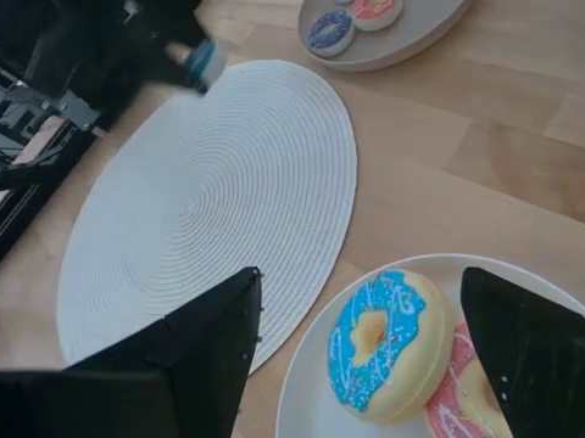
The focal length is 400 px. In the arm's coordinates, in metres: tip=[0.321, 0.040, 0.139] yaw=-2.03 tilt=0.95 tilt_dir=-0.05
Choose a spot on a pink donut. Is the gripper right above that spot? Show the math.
Pink donut: pixel (463, 396)
Going straight down, the gripper lands at: (470, 349)
Error right in the image ≈ -0.007 m
Error up in the image ≈ -0.022 m
Image right, in the arm's axes = (cos(yaw), sin(yaw)) = (cos(-2.03), sin(-2.03)) = (-0.443, -0.896)
Image up, in the arm's axes = (-sin(yaw), cos(yaw)) = (0.896, -0.443)
Move = error right × image right + error up × image up = -0.007 × (-0.443, -0.896) + (-0.022) × (0.896, -0.443) = (-0.017, 0.016) m
New position = tip + move = (0.321, 0.040) + (-0.017, 0.016) = (0.304, 0.056) m
Length of the move = √((-0.017)² + 0.016²) = 0.023 m
Lined up (within 0.02 m)? 0.023 ≥ 0.02, so no
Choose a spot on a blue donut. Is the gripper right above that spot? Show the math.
Blue donut: pixel (378, 341)
Going straight down, the gripper lands at: (470, 349)
Error right in the image ≈ -0.047 m
Error up in the image ≈ 0.007 m
Image right, in the arm's axes = (cos(yaw), sin(yaw)) = (cos(-2.03), sin(-2.03)) = (-0.443, -0.896)
Image up, in the arm's axes = (-sin(yaw), cos(yaw)) = (0.896, -0.443)
Move = error right × image right + error up × image up = -0.047 × (-0.443, -0.896) + 0.007 × (0.896, -0.443) = (0.027, 0.039) m
New position = tip + move = (0.321, 0.040) + (0.027, 0.039) = (0.348, 0.079) m
Length of the move = √(0.027² + 0.039²) = 0.047 m
Lined up (within 0.02 m)? 0.047 ≥ 0.02, so no
